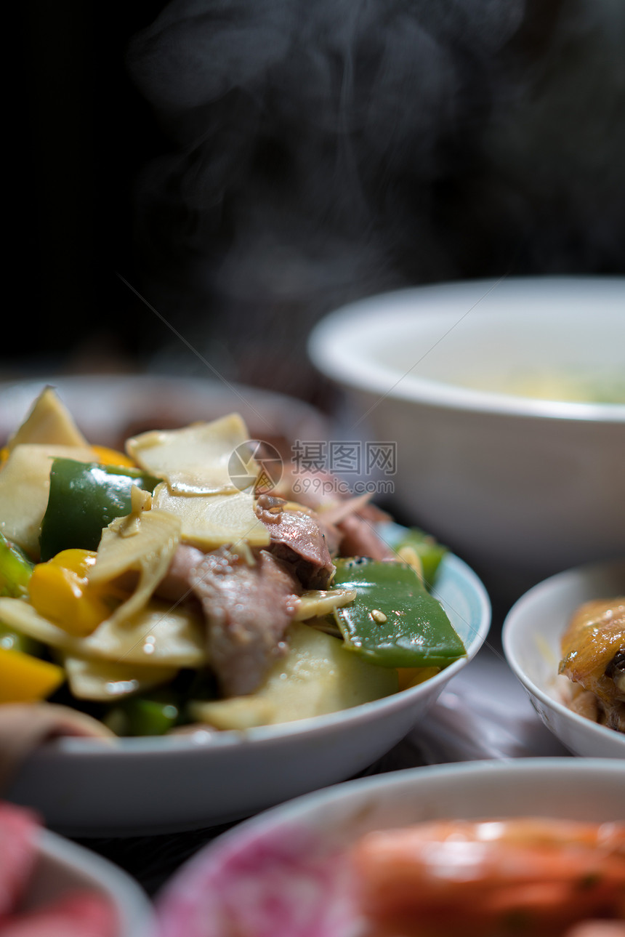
the green vegetable piece at <394, 616> range from camera: 43.6cm.
more distant: the spot at pixel <561, 426> or the white ceramic bowl at <235, 758>: The spot at pixel <561, 426>.
the yellow bell pepper piece at <68, 593> range from camera: 39.9cm.
camera-to-slice of cooked meat at <245, 615> distance: 39.8cm.
depth at the spot at pixel <162, 637>: 39.6cm.
